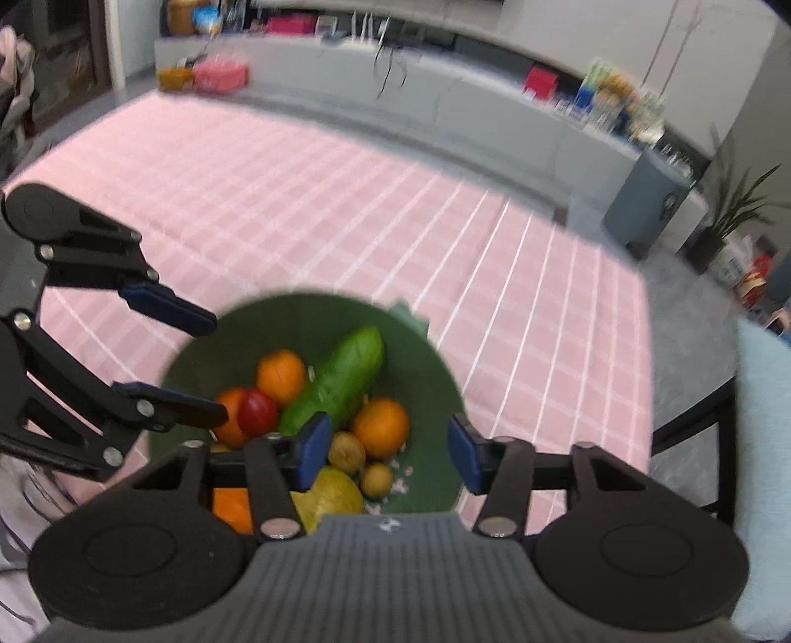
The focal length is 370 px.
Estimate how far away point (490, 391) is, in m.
0.32
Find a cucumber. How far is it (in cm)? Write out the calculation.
Position in the image: (341, 383)
Edges: (315, 371), (360, 404)
Apparent size = √((360 − 315)² + (404 − 371)²) = 56 px
True size ≈ 3.8 cm
Depth = focal length × true size ÷ apparent size = 370 × 3.8 ÷ 56 = 25.1 cm
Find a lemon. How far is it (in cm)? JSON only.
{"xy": [331, 497], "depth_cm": 19.6}
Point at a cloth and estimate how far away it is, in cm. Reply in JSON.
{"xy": [297, 198], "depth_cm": 43.7}
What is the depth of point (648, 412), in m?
0.34
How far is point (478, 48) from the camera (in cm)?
147.8
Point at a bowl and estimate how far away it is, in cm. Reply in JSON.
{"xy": [435, 386], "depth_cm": 24.2}
